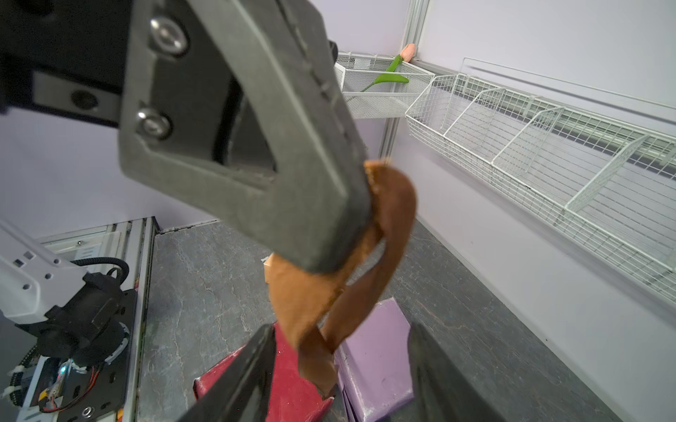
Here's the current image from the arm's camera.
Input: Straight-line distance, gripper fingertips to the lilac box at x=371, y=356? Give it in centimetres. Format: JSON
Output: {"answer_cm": 31.6}
